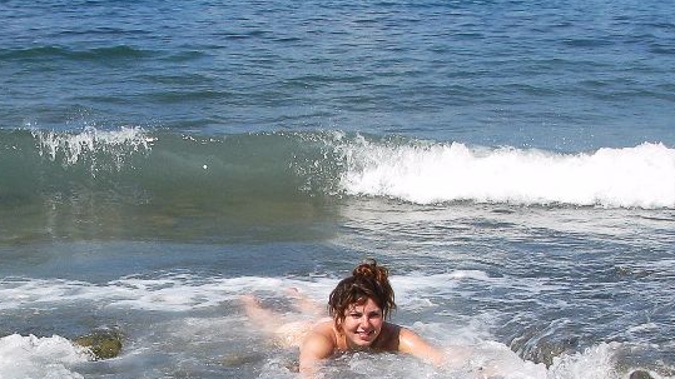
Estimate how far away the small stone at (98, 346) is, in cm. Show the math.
Endpoints: (73, 343), (123, 341)
Physical size ≈ 30.4 cm
Size in pixels = √((123 − 73)² + (343 − 341)²) = 50 px
Focal length ≈ 1170 px
Distance = focal length × physical size / size in pixels = 1170 × 30.4 / 50 = 711.4 cm
